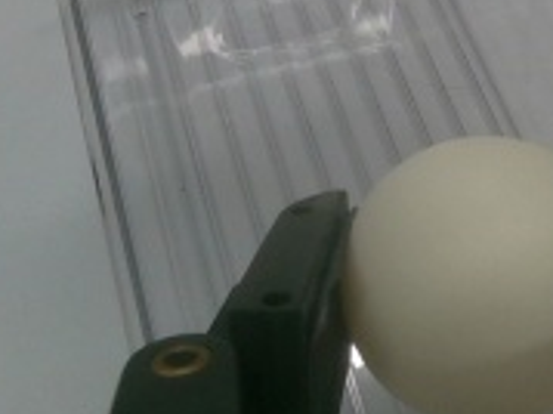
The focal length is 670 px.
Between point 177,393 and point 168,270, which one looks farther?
point 168,270

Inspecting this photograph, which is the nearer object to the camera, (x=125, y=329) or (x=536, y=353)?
(x=536, y=353)

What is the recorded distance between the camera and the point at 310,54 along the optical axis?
0.655ft

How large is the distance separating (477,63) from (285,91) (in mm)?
57

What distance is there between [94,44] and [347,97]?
75 millimetres

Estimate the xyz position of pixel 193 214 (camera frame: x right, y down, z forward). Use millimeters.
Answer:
(-21, 2, 184)

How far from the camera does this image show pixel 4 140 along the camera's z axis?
20.0cm

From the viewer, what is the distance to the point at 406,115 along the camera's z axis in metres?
0.188

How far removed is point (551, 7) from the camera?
197 mm

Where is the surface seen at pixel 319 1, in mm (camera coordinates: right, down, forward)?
(14, -63, 206)

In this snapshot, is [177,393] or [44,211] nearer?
[177,393]

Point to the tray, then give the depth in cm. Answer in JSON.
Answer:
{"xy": [270, 50], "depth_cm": 20.1}

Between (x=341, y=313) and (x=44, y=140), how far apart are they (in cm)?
13.3

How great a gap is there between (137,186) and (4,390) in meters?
0.058

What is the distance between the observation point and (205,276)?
0.176 meters

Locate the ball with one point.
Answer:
(489, 279)

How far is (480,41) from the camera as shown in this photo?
19.5cm

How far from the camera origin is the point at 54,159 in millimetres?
196

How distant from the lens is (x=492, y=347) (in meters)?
0.076
